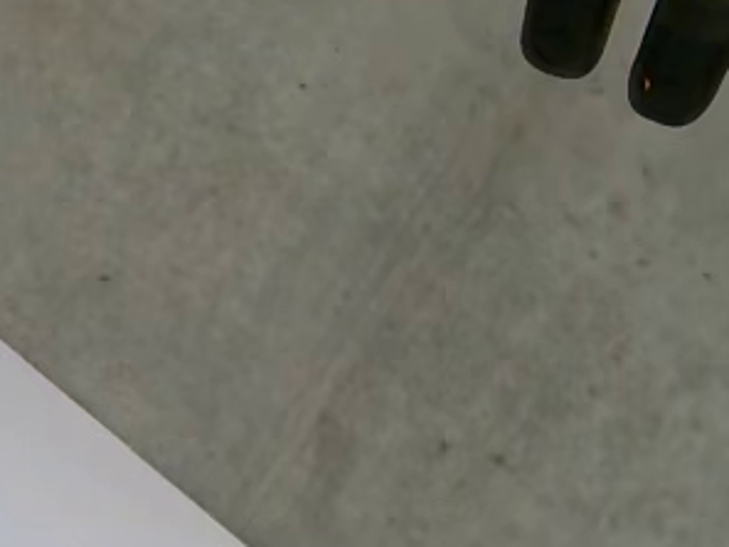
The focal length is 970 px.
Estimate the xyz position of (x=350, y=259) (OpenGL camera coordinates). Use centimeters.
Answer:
(-1.1, 1.0, -71.9)

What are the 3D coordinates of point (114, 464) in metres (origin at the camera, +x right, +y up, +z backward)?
(-0.194, -0.148, -0.734)

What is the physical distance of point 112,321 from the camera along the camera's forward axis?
2.585 ft

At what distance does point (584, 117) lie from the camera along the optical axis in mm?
666

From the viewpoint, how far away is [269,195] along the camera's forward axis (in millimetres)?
745

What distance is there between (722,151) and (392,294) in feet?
0.773

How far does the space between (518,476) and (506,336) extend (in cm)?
9.6

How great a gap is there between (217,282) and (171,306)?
46 millimetres

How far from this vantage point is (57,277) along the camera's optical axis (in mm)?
810

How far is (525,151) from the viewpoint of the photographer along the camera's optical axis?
679 millimetres

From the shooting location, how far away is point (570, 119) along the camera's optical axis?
0.669m

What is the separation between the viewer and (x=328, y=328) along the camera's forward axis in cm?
72.1

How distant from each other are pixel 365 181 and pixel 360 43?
0.102 meters

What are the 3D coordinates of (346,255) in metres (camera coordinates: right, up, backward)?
(-0.015, 0.013, -0.720)

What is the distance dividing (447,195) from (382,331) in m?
0.107

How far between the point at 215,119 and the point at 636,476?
0.407 meters

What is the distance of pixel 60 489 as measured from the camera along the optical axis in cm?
65.5

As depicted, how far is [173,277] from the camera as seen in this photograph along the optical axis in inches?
30.30
